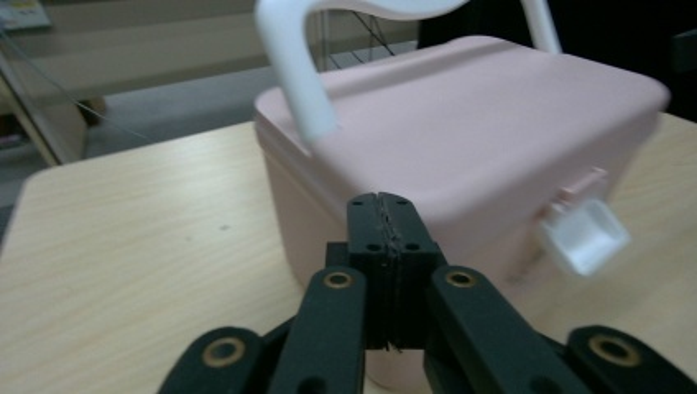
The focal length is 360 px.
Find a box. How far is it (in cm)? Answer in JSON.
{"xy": [485, 122], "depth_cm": 17.8}
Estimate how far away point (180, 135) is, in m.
1.762
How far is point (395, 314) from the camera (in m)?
0.081
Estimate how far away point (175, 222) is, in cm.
34.6
